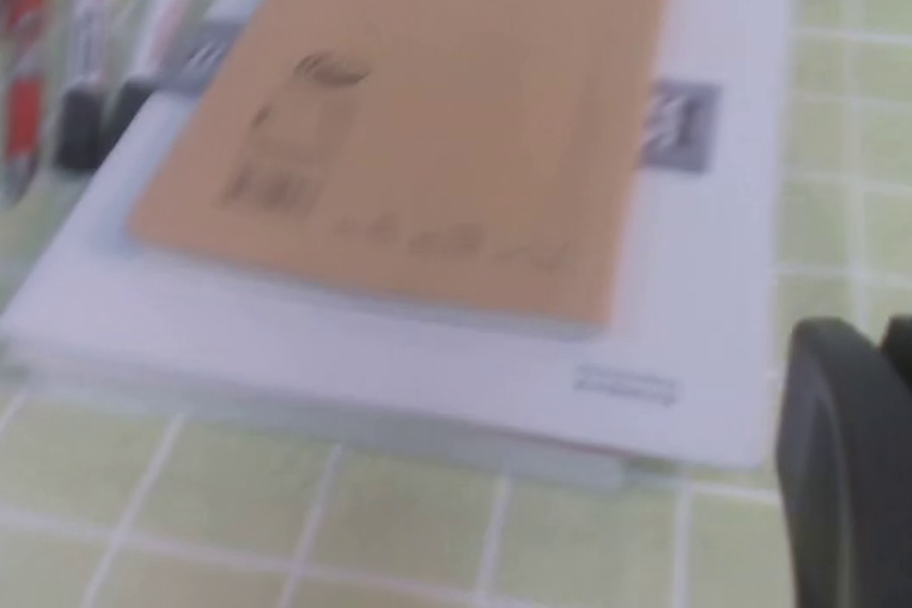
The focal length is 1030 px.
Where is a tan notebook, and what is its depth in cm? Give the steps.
Position in the image: (416, 127)
Opposite edges: (238, 44), (643, 120)
Apparent size = √((643 - 238)² + (120 - 44)²) = 412 px
True size ≈ 14.0 cm
Distance from the camera = focal length · true size / apparent size = 1030 · 14.0 / 412 = 35.0 cm
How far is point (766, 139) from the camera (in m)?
0.34
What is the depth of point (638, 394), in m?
0.27
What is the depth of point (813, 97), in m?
0.38
